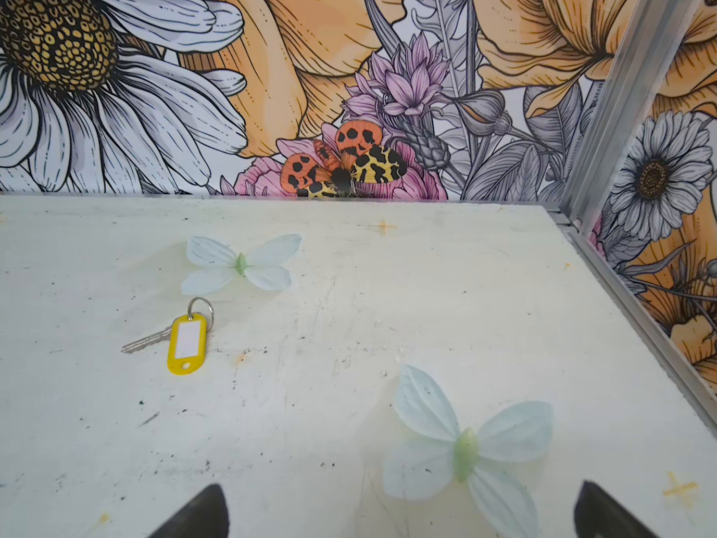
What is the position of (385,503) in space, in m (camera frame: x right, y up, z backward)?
(0.015, -0.117, -0.176)

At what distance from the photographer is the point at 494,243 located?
0.360 m

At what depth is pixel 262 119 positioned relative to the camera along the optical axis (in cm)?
41.8

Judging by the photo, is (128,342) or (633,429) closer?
(633,429)

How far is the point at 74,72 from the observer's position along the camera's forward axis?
39.8 centimetres

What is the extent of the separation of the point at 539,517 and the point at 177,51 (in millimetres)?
471

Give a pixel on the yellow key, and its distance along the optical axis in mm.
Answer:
(187, 340), 262 mm

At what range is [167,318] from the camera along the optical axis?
0.284 meters

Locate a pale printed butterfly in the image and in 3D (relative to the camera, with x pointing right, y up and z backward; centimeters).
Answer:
(240, 262), at (-10.6, 0.4, -33.6)

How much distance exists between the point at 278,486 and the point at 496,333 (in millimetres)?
182

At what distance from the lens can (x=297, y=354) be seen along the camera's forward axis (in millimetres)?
254

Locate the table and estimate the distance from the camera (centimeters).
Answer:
(72, 459), 20.3 centimeters

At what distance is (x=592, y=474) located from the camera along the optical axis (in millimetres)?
181

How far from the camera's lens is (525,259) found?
33.7 cm

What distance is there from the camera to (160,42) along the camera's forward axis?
15.02 inches

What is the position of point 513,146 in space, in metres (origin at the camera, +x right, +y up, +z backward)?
(0.193, 0.141, -0.429)

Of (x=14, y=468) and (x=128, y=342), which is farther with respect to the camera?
(x=128, y=342)

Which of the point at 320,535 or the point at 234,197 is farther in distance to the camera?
the point at 234,197

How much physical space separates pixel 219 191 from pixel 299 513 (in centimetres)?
38.3

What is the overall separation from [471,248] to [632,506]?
23.7 centimetres
